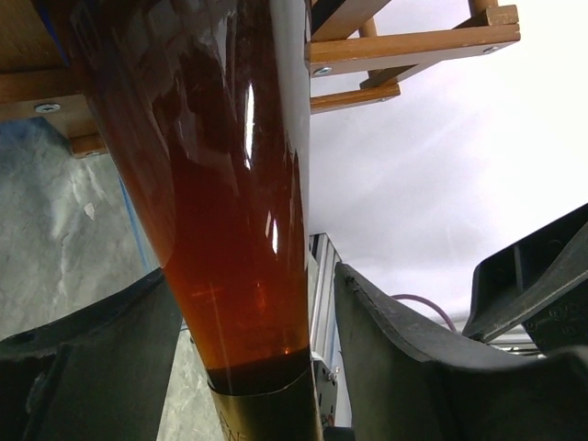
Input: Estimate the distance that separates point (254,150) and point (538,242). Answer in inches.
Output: Roughly 7.3 inches.
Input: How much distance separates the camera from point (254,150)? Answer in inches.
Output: Looks like 3.2 inches.
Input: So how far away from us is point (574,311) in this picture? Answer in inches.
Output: 8.2 inches or so.
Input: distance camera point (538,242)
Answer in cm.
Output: 20.9 centimeters from the camera.
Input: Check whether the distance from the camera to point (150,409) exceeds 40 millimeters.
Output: Yes
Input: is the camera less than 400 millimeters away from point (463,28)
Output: Yes
